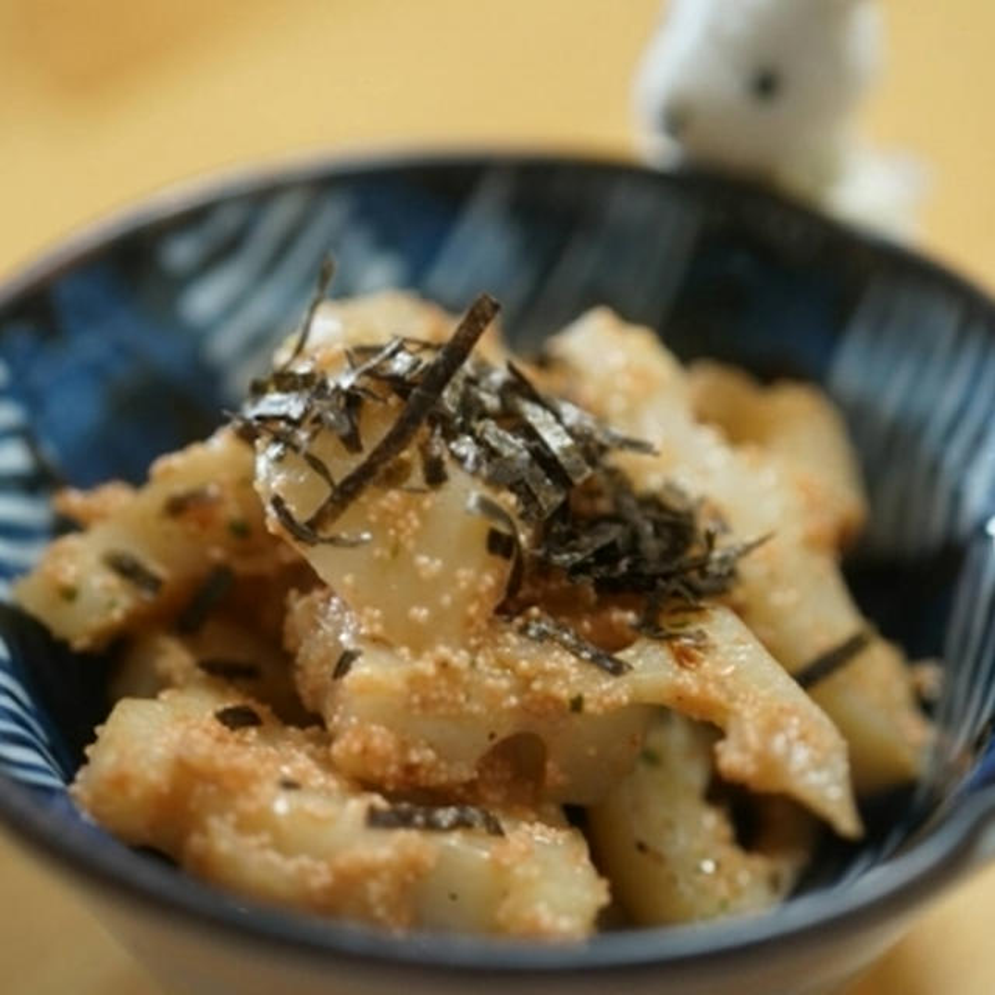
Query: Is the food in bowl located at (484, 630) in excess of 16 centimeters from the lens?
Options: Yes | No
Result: Yes
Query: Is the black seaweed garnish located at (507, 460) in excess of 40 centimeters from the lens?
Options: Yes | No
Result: No
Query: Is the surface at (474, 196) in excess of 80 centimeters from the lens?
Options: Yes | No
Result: No
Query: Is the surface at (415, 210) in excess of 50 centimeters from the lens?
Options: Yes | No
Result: No
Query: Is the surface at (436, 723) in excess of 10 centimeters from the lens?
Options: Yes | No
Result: Yes
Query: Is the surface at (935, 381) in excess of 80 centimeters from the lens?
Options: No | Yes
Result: No
